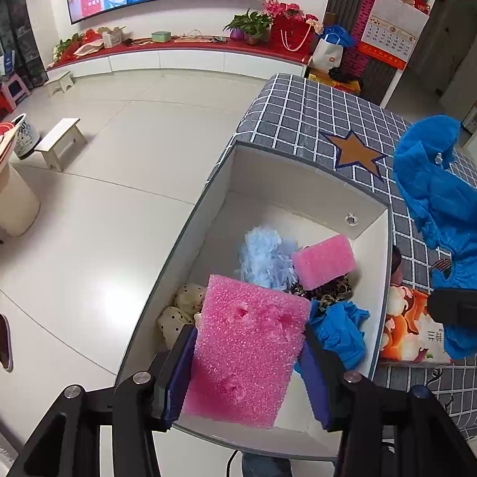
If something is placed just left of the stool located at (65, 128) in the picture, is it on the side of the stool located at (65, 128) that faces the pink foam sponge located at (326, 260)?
no
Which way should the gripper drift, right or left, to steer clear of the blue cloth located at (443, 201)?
left
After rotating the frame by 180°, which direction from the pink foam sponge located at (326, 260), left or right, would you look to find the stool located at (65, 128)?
right
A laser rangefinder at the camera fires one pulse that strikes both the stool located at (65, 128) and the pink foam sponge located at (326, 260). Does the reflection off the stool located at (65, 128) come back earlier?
no
